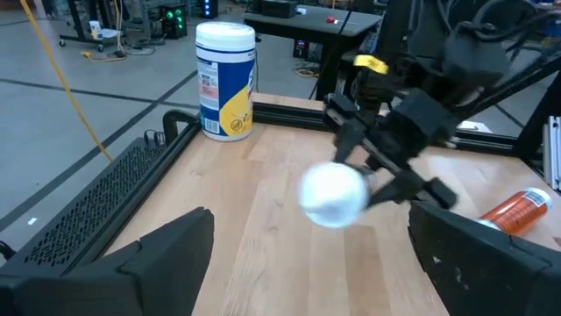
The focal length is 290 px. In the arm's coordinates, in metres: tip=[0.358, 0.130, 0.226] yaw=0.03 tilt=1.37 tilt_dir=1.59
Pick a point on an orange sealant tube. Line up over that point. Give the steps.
Orange sealant tube: at (513, 218)
Spot straight below the gripper: below the image
Gap right in the image: about 0.332 m
Gap up in the image: about 0.219 m
Image right, in the arm's axes = (cos(yaw), sin(yaw)) = (cos(0.03), sin(0.03)) = (1.000, 0.030)
Image up, in the arm's axes = (-sin(yaw), cos(yaw)) = (-0.030, 1.000)
Move = gap right * image right + gap up * image up = 0.332 * (1.000, 0.030) + 0.219 * (-0.030, 1.000) = (0.325, 0.229) m
Target = tip + move = (0.358, 0.130) + (0.325, 0.229) = (0.683, 0.359) m
Length of the move = sqrt(0.325^2 + 0.229^2) = 0.398 m
Lined up already (within 0.02 m)? 0.398 >= 0.02, so no
